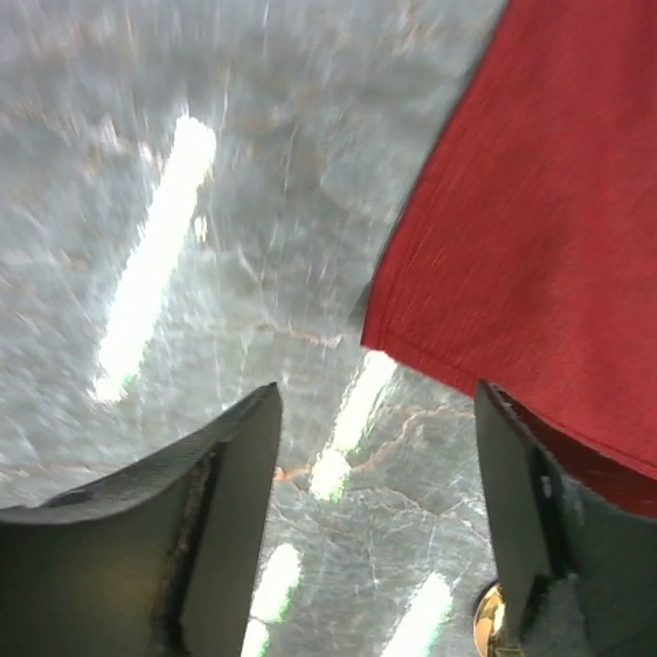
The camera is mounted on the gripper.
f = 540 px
from the fingertips, is the dark red napkin at (598, 256) under 6 centimeters away
(yes/no) Answer: no
